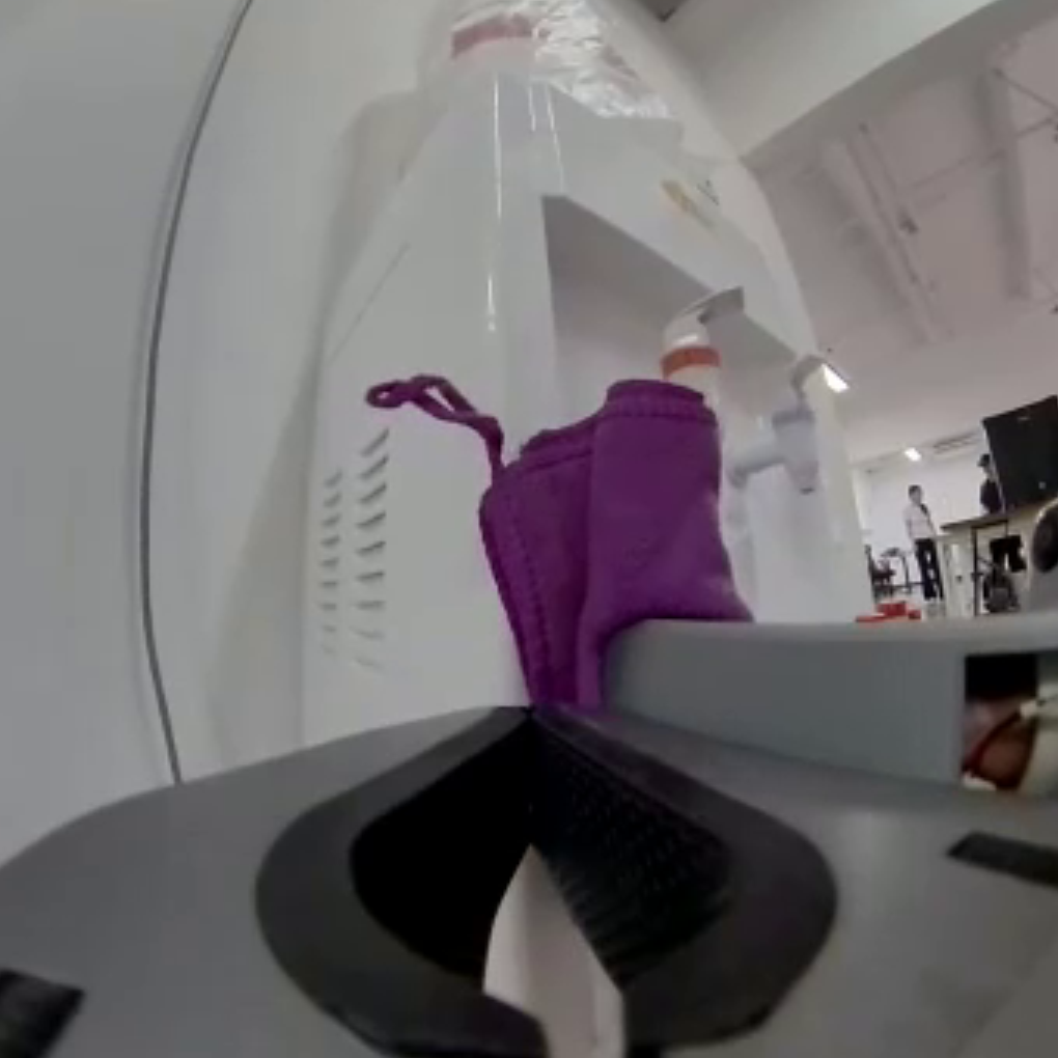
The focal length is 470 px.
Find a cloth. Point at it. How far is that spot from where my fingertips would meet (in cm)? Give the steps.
Where the fingertips would meet: pixel (555, 681), depth ≈ 11.0 cm
Cloth: pixel (602, 536), depth ≈ 10.3 cm
Forward = object depth − fingertip depth = 10.3 − 11.0 = -0.7 cm
Right of the fingertips ≈ 1.0 cm
Down from the fingertips ≈ -3.8 cm
Distance = √(forward² + right² + down²) = √((-0.7)² + 1.0² + (-3.8)²) = 4.0 cm
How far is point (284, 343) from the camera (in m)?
0.38
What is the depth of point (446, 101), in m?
0.35
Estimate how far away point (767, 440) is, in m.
0.27
